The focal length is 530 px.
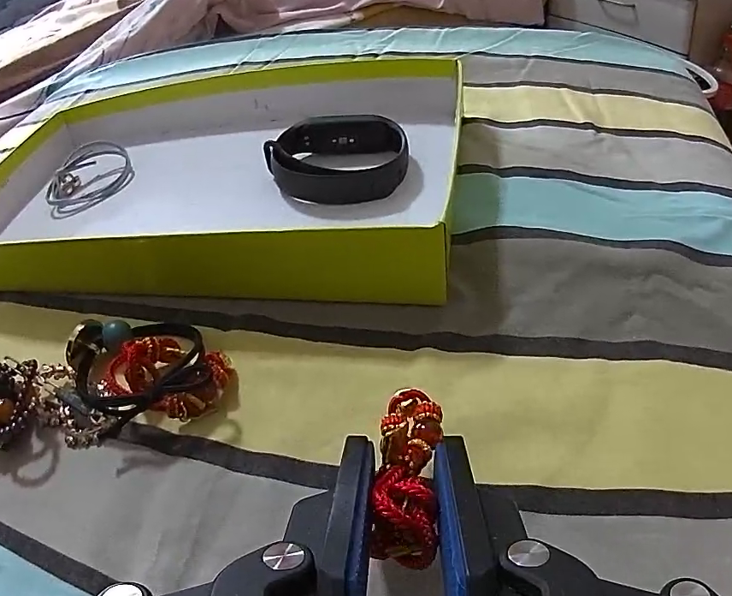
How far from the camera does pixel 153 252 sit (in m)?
0.181

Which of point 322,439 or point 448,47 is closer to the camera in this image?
point 322,439

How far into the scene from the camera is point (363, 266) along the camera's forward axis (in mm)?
171

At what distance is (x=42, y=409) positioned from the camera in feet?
0.531

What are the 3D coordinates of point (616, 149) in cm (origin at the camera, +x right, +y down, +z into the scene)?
(12.6, -7.7, 23.8)

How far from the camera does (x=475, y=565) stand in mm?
70

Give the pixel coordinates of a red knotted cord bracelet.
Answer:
(403, 501)

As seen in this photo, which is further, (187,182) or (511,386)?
(187,182)

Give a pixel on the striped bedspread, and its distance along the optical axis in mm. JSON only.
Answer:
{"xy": [617, 364], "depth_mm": 151}

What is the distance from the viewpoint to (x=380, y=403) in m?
0.157

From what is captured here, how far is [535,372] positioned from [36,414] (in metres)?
0.175

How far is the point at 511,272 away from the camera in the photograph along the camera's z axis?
18.5 centimetres

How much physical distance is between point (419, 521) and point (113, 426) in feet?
0.376

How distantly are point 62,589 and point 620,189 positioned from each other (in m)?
0.263

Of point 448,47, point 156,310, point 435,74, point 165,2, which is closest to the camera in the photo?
point 156,310

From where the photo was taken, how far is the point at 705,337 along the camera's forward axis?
0.495 ft

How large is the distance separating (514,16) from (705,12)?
0.464 meters

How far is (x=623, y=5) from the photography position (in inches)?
38.12

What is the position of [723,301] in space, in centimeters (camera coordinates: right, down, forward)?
(12.9, 0.0, 16.0)
